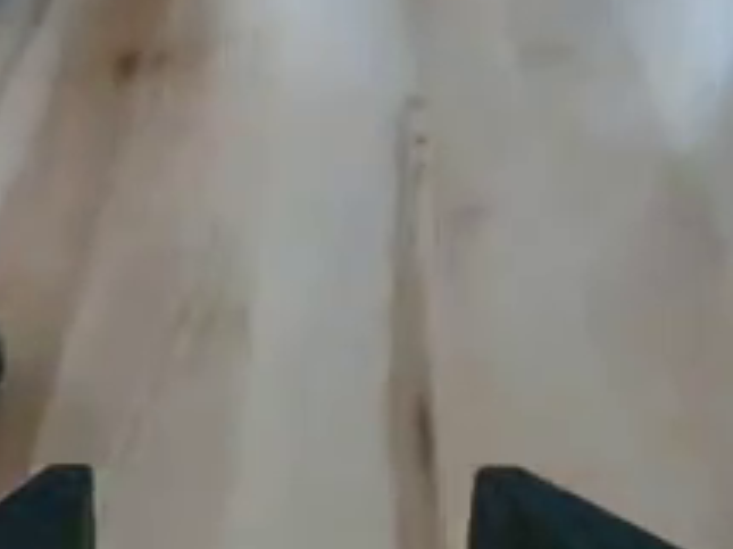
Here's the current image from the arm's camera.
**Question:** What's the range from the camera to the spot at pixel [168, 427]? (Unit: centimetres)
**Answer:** Maybe 23.8 cm.

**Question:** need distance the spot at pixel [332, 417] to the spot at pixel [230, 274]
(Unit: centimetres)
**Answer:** It's about 5.7 cm.

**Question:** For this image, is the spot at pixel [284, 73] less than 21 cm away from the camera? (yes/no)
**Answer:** no

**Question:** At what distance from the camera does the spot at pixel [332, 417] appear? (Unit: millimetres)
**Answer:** Roughly 250 mm from the viewpoint.

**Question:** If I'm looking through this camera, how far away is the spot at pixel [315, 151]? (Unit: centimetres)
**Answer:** The spot at pixel [315, 151] sits about 34.4 cm away.

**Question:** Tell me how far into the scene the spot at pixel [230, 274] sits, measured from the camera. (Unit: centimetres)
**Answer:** It's about 28.8 cm away.

